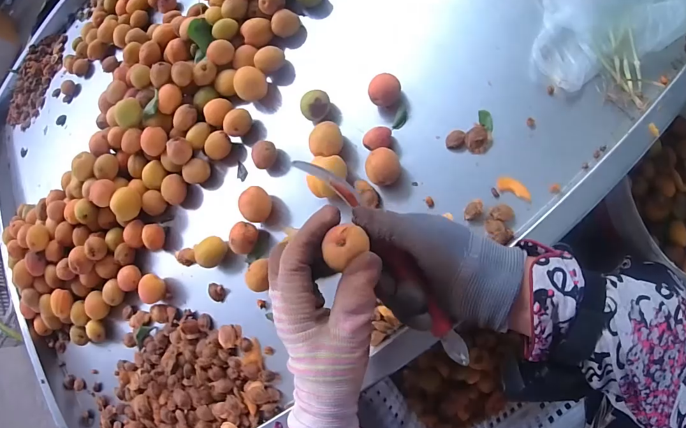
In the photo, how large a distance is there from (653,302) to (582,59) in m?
0.286

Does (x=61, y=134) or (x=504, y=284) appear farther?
(x=61, y=134)

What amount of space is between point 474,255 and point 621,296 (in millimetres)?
120

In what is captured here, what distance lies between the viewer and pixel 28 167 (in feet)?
2.185

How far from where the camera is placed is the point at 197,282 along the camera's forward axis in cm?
47.3

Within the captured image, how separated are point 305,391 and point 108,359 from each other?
0.427 m

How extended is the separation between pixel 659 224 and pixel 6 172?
1.338 meters

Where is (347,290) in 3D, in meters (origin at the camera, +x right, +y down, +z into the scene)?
(0.003, 0.048, 0.243)

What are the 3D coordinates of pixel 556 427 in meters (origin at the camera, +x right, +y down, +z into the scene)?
(0.315, 0.306, 0.445)

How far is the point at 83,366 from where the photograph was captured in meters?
0.522

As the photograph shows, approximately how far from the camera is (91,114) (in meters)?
0.633

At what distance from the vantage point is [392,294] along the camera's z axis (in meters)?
0.272

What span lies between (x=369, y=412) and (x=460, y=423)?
247 mm

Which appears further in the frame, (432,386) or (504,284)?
(432,386)

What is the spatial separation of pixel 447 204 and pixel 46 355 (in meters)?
0.708

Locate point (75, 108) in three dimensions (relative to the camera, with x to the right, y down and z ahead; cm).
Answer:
(-54.1, -22.2, 64.0)

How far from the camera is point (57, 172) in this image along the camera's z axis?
62.7 centimetres

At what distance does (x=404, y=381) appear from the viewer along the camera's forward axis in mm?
723

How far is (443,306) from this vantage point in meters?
0.272

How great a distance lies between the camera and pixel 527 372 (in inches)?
10.13
